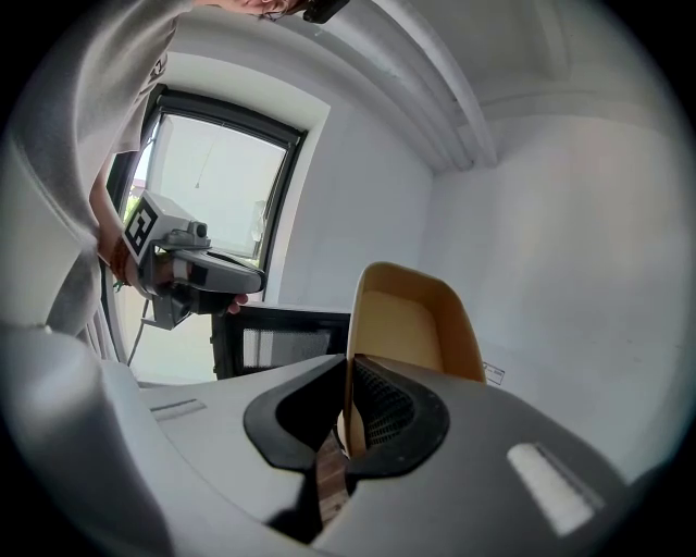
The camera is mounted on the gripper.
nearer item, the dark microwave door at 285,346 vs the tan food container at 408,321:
The tan food container
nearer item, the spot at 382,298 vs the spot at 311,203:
The spot at 382,298
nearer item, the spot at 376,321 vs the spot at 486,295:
The spot at 376,321
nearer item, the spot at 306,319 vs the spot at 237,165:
The spot at 306,319
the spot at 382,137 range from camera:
84.1 centimeters
